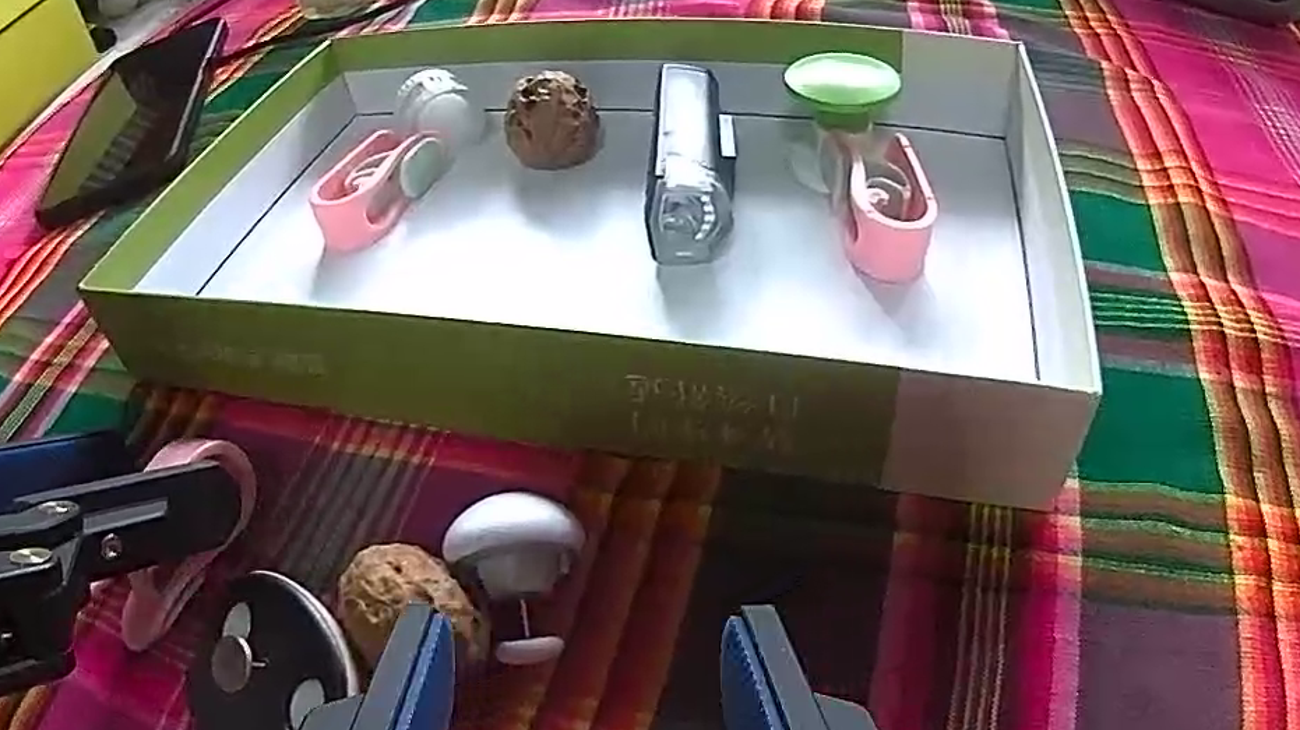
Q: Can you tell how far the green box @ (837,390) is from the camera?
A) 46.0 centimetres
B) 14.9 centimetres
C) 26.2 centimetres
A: B) 14.9 centimetres
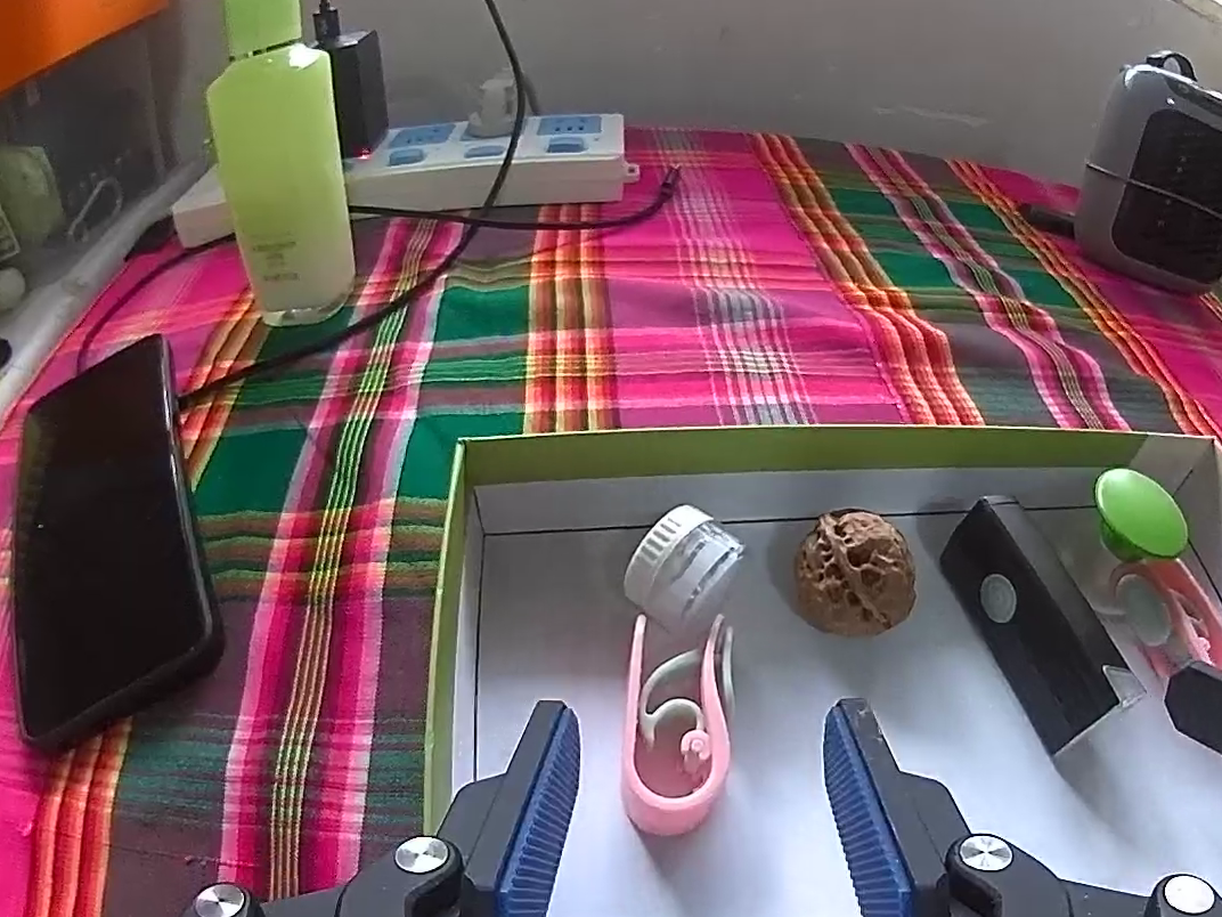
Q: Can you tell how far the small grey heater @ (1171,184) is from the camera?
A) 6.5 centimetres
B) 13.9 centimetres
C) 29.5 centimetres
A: C) 29.5 centimetres
